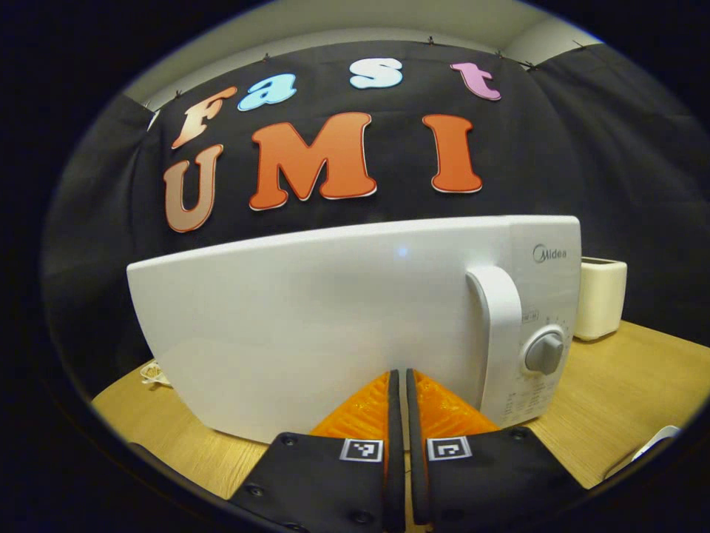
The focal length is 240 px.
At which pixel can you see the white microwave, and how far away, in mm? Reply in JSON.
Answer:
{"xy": [334, 318], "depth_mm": 147}

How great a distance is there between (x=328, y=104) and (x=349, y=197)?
37.7 centimetres

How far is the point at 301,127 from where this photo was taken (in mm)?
586

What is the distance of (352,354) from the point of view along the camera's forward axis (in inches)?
5.85

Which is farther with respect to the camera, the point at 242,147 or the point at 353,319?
the point at 242,147

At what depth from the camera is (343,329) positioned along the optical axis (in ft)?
0.482

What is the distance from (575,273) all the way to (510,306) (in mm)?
86

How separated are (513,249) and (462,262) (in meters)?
0.039

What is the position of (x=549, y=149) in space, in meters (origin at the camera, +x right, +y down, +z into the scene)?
(0.664, -0.487, 0.524)

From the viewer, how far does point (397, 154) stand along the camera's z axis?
575mm

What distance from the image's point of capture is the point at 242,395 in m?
0.166

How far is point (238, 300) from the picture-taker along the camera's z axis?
0.493 ft

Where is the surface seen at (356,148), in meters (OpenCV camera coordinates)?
(-0.007, -0.371, 0.584)

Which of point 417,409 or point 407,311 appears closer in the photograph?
point 417,409

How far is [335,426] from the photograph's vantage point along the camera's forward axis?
0.280ft

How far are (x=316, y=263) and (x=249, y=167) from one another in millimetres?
649

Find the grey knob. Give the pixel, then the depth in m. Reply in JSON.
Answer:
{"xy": [545, 353], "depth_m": 0.126}

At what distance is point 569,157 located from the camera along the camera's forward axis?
0.515 m

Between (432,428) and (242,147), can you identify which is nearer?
(432,428)
